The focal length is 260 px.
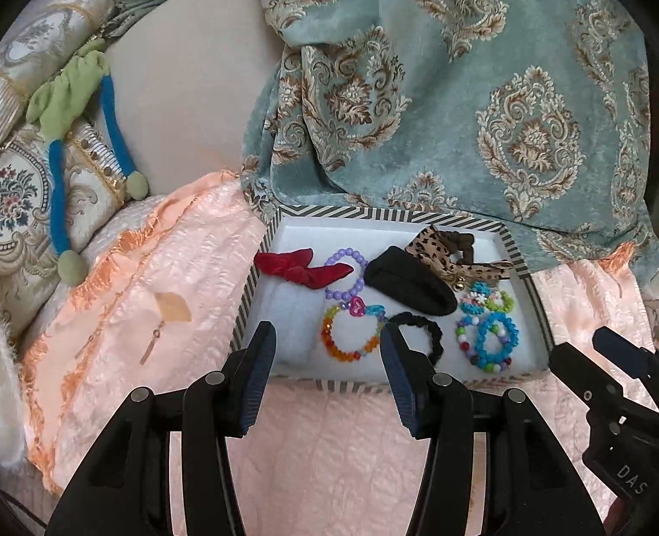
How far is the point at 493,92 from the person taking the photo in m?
0.275

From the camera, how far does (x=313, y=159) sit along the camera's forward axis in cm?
38.4

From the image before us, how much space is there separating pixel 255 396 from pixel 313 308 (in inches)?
6.42

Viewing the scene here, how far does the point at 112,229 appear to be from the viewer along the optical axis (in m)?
0.435

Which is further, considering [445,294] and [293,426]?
[445,294]

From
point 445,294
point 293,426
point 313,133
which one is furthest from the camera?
point 313,133

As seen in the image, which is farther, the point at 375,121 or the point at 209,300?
the point at 375,121

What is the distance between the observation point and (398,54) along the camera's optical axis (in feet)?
0.895

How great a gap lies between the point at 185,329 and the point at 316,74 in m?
0.364

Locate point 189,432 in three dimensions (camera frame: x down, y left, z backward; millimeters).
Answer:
(43, 36, -52)

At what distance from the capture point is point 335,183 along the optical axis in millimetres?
398

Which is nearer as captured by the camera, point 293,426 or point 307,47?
point 293,426

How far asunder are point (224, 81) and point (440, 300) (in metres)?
0.501

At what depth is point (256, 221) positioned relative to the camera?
0.391 metres

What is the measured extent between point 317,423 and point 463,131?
411 mm

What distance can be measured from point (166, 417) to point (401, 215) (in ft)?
1.104

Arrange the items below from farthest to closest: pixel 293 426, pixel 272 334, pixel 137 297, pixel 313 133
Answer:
pixel 313 133 > pixel 137 297 > pixel 293 426 > pixel 272 334

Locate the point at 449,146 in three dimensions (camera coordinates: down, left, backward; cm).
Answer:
(-18.0, -17.8, -33.3)

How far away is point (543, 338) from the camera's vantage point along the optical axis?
21.5cm

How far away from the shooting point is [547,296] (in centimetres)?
26.1

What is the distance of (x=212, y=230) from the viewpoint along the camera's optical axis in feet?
1.213

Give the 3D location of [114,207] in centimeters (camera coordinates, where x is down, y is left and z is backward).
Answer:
(-14.6, 52.3, -46.9)

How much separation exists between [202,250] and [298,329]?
20.8cm
